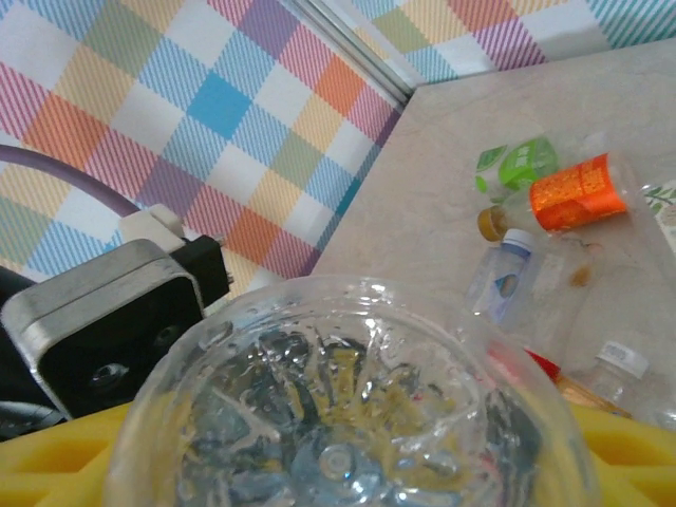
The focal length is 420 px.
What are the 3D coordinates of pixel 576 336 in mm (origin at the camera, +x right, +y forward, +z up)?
(226, 383, -76)

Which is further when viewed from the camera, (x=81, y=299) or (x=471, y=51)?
(x=471, y=51)

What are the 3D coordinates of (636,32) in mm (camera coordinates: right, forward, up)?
(351, 476, 258)

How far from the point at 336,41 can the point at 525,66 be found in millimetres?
359

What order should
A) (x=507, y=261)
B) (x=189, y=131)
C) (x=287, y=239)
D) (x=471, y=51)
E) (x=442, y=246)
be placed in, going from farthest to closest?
(x=287, y=239) → (x=189, y=131) → (x=471, y=51) → (x=442, y=246) → (x=507, y=261)

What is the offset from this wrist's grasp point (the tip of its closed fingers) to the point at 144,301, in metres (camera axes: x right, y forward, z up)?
(-0.050, 0.013, 0.023)

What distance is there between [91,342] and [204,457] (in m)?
0.05

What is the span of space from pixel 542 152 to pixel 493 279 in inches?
5.87

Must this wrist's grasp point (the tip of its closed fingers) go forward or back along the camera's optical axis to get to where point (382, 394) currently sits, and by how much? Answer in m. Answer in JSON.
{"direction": "back", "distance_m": 0.026}

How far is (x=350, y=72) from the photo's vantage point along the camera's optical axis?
834 millimetres

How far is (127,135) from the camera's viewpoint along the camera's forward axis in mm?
677

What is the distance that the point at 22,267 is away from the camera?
64.2 centimetres

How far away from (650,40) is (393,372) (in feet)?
1.98

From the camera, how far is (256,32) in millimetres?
735

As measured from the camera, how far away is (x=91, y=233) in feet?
2.21

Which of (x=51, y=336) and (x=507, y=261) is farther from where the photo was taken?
(x=507, y=261)

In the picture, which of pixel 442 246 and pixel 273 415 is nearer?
pixel 273 415

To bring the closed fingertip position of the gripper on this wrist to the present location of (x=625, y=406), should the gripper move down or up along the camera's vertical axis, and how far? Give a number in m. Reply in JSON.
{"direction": "down", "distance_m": 0.086}

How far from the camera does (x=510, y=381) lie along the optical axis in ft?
0.24

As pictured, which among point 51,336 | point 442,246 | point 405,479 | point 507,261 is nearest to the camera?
point 405,479

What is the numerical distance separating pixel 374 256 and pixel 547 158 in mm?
308

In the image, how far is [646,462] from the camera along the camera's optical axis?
65 mm

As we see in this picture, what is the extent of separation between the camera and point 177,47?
0.68 m

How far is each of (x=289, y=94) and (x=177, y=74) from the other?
0.20 m

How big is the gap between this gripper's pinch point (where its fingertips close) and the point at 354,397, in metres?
0.03

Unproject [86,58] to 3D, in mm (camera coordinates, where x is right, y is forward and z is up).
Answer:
(-378, 628, 300)

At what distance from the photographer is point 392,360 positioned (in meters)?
0.07
